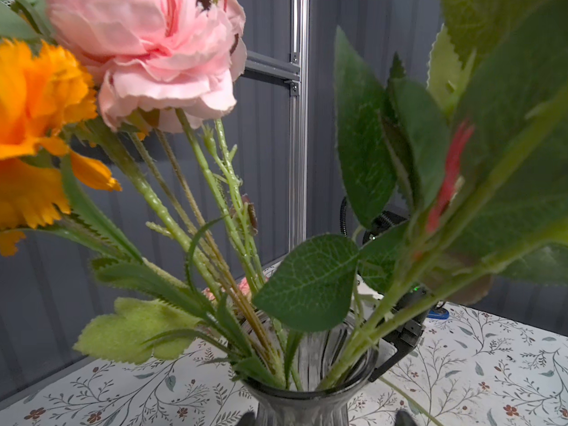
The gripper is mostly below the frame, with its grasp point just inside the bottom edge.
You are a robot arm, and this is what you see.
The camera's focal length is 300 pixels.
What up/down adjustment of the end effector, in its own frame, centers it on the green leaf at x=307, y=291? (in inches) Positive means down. -1.3
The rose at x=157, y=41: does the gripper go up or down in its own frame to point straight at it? up
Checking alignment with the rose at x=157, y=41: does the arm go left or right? left
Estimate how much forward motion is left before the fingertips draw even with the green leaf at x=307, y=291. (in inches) 0.9
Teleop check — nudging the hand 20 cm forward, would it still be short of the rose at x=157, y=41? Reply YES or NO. NO
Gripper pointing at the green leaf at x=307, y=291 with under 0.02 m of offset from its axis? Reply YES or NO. NO
